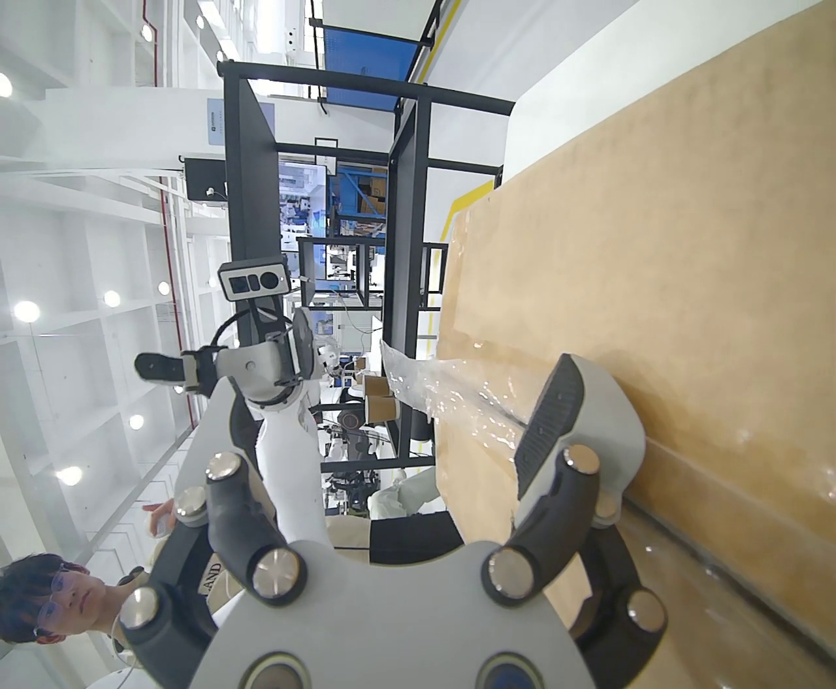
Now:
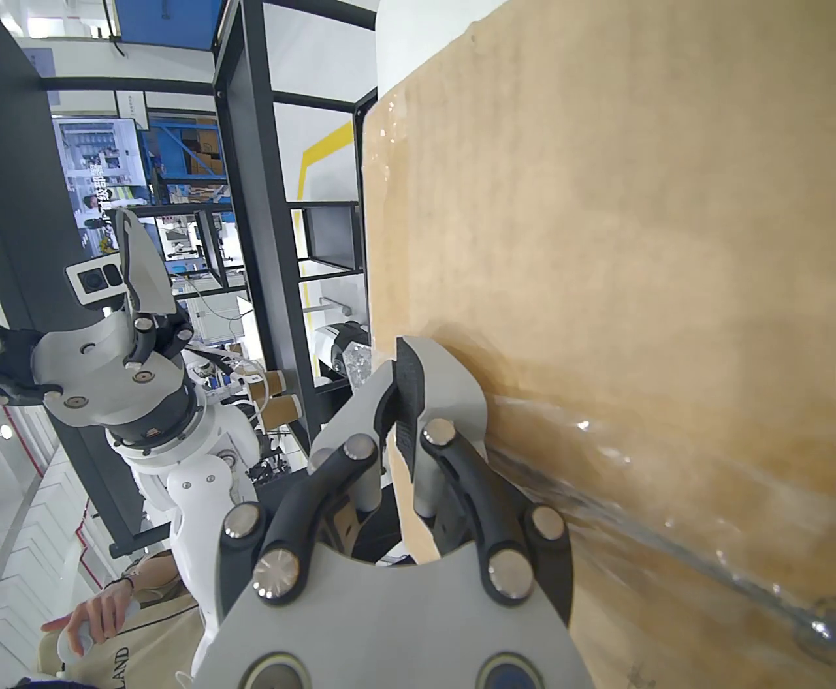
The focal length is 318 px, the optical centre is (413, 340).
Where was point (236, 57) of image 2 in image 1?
[408, 137]
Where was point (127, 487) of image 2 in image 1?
hidden
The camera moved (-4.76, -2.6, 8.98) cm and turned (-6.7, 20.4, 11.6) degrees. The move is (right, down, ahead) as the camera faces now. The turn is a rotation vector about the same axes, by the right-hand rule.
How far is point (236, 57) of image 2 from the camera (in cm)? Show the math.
Same point in image 1: (408, 137)
Lens distortion: too large to triangulate
Depth by eye ~ 46.2 cm
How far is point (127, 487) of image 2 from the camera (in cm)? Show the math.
Same point in image 1: hidden, so can't triangulate
Depth by eye ~ 49.1 cm
